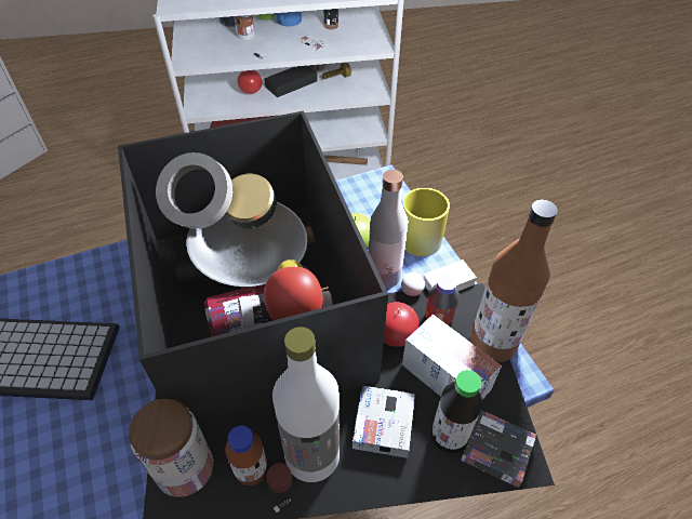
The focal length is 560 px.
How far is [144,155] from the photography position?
35.48 inches

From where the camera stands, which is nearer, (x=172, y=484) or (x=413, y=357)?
(x=172, y=484)

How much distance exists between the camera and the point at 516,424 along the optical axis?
2.686 feet

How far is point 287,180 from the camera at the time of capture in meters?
1.034

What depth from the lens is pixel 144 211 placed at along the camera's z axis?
96.3 centimetres

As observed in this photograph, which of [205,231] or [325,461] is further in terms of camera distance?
[205,231]

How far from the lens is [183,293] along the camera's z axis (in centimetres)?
96.5

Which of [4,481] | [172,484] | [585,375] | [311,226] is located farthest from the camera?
[585,375]

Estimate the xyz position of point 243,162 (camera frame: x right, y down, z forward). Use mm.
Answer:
(-177, -167, 974)

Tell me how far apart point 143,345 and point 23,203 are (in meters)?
1.937

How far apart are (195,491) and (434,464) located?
325 mm

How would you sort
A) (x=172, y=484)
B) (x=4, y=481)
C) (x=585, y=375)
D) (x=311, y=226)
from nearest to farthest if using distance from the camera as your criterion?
(x=172, y=484), (x=4, y=481), (x=311, y=226), (x=585, y=375)

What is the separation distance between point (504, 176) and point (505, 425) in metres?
1.725

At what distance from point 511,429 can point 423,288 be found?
0.881 ft

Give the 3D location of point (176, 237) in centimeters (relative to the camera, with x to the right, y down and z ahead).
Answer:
(-31.5, -4.1, 104.9)

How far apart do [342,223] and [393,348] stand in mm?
223

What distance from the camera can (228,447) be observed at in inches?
27.84

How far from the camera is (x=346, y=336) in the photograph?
2.424 feet

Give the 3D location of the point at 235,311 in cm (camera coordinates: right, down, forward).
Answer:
(-15.9, 7.5, 80.8)

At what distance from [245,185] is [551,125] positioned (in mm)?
2077

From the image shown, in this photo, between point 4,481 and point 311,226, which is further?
point 311,226

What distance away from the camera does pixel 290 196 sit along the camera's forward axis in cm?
106.7

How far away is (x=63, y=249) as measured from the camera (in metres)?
2.090
